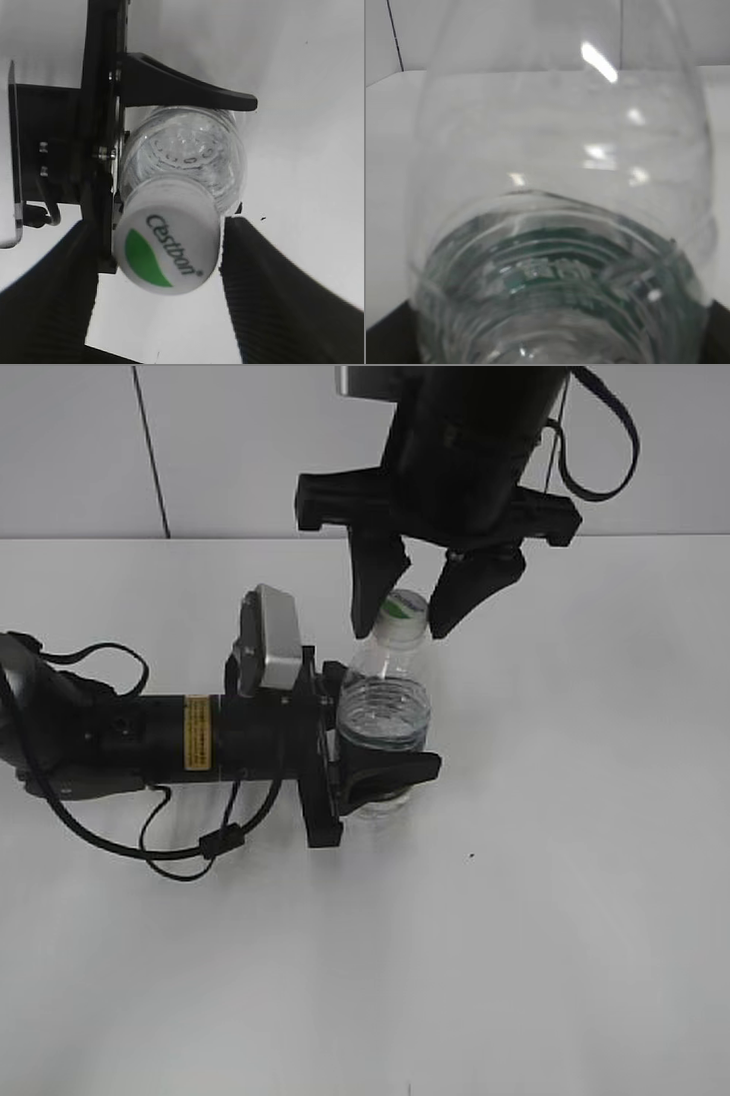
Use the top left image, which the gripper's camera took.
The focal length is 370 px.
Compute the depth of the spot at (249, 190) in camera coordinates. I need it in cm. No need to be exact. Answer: I'd estimate 28cm.
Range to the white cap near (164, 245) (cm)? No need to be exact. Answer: Close to 11cm.
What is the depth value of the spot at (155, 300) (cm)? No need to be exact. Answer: I'd say 33cm.
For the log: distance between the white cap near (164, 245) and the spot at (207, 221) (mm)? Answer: 14mm
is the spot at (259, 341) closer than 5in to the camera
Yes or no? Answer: Yes.
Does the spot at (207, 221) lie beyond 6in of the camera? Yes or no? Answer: No.
